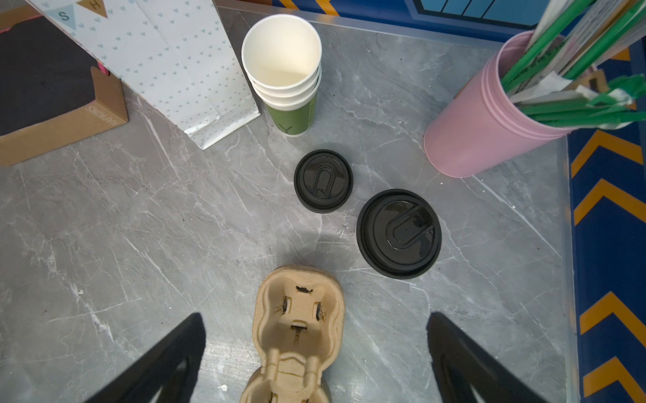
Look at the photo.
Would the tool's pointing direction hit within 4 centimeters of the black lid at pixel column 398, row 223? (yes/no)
no

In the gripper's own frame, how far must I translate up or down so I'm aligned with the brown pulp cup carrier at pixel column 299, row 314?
down: 18.0 centimeters

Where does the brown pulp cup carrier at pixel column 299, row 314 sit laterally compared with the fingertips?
left: 2.4 centimeters

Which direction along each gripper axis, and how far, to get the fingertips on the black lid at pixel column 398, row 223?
right: 8.3 centimeters, down: 3.9 centimeters, forward: 13.6 centimeters

